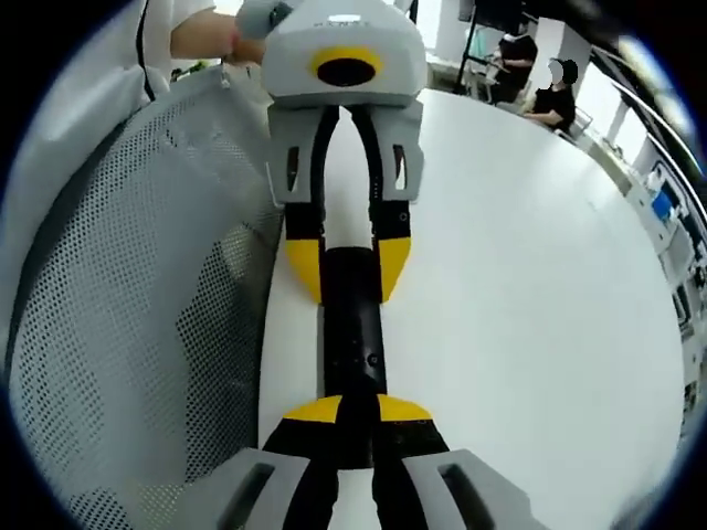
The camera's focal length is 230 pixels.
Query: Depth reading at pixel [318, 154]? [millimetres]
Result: 119 millimetres
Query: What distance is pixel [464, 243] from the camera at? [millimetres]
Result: 198 millimetres
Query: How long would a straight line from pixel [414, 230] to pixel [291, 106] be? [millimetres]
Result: 148 millimetres
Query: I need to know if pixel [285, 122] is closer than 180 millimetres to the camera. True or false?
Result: True
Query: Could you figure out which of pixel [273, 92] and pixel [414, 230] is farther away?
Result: Pixel [414, 230]
